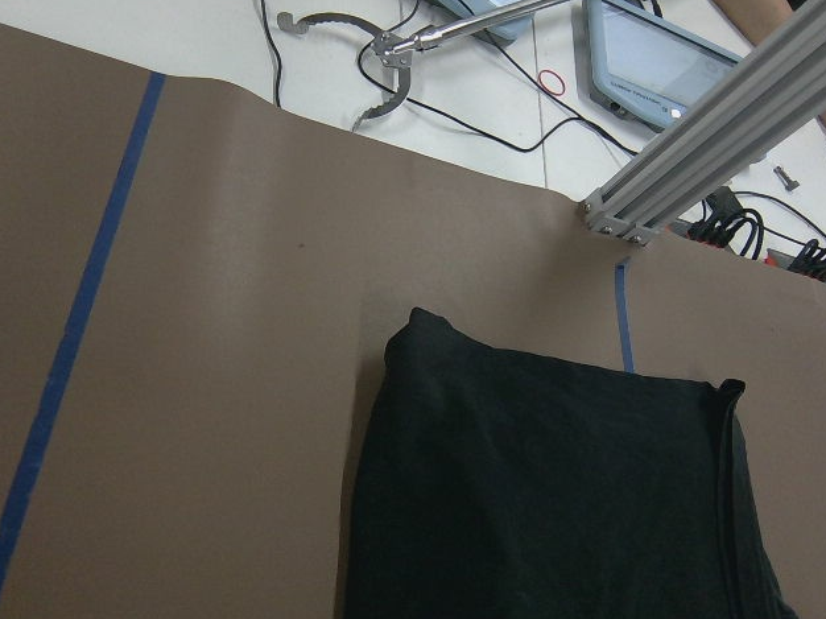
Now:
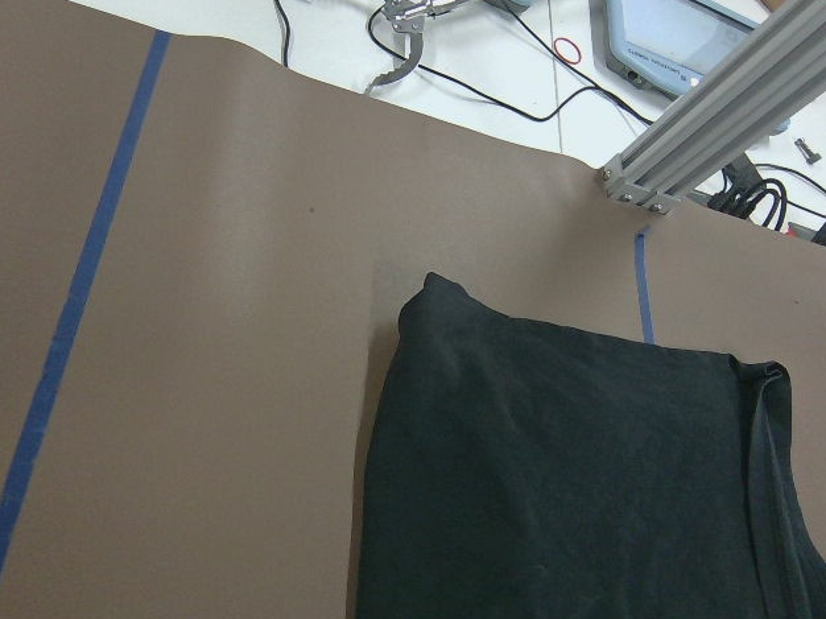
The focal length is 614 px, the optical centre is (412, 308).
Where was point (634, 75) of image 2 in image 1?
[616, 106]
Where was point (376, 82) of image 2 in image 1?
[365, 115]
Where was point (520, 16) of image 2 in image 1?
[506, 50]
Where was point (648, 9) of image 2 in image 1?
[630, 42]
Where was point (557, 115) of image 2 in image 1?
[542, 145]
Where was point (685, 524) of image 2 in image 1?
[663, 550]
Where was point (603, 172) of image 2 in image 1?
[584, 205]
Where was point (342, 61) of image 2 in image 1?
[332, 94]
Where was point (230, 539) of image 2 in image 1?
[219, 570]
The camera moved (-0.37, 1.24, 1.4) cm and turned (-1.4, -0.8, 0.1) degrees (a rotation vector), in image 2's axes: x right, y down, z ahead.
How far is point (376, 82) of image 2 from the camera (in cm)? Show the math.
Same point in image 1: (365, 115)
Lens distortion: small
With the camera's turn undone = (365, 115) rotated by (1.4, 0.8, -0.1) degrees = (373, 99)
Disparity in y = 99 − 82 = 17 px
Pixels from centre = 99 − 308 = -209 px
Depth = (focal length × move down − pixels from centre × move ahead) / disparity = (614 × 1.24 − (-209) × 1.4) / 17 = (761.36 − (-292.6)) / 17 = 1053.96 / 17 = 62.0 cm
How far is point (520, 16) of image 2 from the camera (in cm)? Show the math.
Same point in image 1: (506, 50)
Lens distortion: small
With the camera's turn undone = (506, 50) rotated by (1.4, 0.8, -0.1) degrees = (515, 31)
Disparity in y = 31 − 16 = 15 px
Pixels from centre = 31 − 308 = -277 px
Depth = (focal length × move down − pixels from centre × move ahead) / disparity = (614 × 1.24 − (-277) × 1.4) / 15 = (761.36 − (-387.8)) / 15 = 1149.16 / 15 = 76.6 cm
